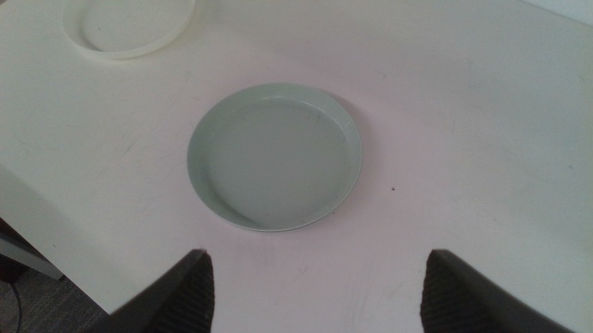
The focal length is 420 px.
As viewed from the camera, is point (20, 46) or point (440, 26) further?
point (20, 46)

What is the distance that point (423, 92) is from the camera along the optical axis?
0.484 m

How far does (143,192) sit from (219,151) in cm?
9.2

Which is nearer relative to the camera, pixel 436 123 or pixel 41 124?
pixel 436 123

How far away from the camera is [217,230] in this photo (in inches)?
16.54

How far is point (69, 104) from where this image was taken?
52.4cm

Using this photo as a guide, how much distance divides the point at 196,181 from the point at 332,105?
0.559ft

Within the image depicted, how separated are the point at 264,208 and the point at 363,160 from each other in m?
0.118

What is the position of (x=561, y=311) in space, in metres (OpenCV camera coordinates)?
(0.230, 0.121, 0.356)

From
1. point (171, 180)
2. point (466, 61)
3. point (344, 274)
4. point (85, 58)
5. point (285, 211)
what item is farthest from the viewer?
point (85, 58)

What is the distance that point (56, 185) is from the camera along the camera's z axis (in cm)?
46.5

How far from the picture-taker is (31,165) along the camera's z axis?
48.2cm

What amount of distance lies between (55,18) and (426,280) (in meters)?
0.674

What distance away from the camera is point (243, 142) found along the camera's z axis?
463mm

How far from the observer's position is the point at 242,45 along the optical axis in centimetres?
54.7

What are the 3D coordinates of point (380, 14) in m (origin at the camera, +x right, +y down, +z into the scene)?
(0.118, -0.203, 0.552)

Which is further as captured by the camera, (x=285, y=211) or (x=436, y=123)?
(x=436, y=123)

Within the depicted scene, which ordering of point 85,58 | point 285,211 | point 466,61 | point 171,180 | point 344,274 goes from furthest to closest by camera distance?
point 85,58
point 466,61
point 171,180
point 285,211
point 344,274

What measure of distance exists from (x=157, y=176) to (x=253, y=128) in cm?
11.8

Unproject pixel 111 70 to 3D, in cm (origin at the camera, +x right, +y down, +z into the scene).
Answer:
(-23.2, -12.7, 54.6)

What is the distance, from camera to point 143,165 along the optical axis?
0.468 meters

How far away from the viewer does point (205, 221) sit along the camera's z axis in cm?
42.6

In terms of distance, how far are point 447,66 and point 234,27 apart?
0.279 metres
